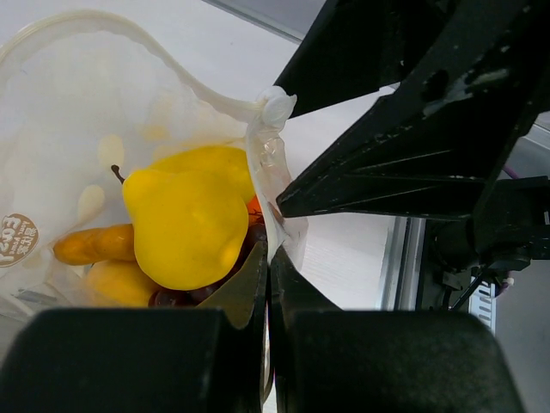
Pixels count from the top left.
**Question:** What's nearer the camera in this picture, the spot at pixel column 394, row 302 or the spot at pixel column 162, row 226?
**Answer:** The spot at pixel column 162, row 226 is closer.

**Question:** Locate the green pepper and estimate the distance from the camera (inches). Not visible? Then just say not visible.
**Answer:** not visible

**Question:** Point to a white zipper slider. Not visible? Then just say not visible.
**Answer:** column 278, row 108

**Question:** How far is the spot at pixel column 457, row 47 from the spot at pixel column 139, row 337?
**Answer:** It comes to 4.0 in.

